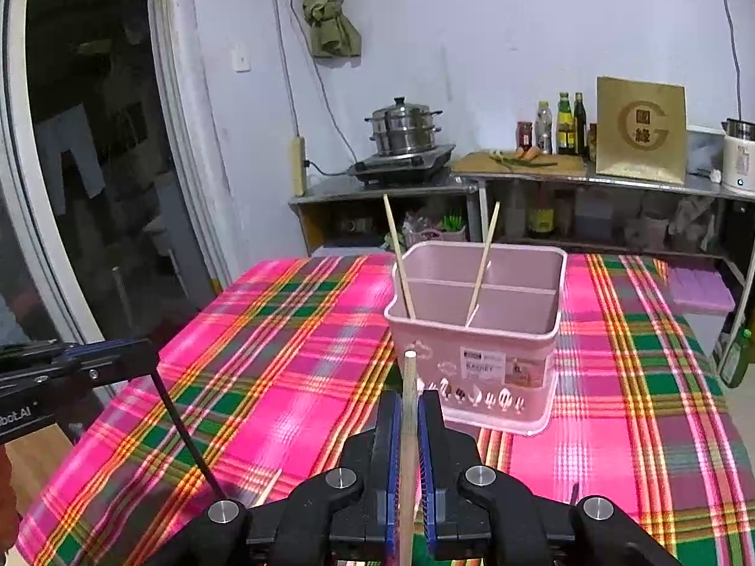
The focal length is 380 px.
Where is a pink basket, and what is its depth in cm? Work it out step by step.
Location: (491, 368)
Edges: (390, 329), (556, 342)
Size in pixels = sqrt((556 - 390)^2 + (342 - 329)^2) = 167 px
Actual size ≈ 13.6 cm
Distance = focal length * actual size / size in pixels = 380 * 13.6 / 167 = 30.9 cm
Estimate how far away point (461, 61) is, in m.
1.327
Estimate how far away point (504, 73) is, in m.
1.293
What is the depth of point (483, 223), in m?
1.226
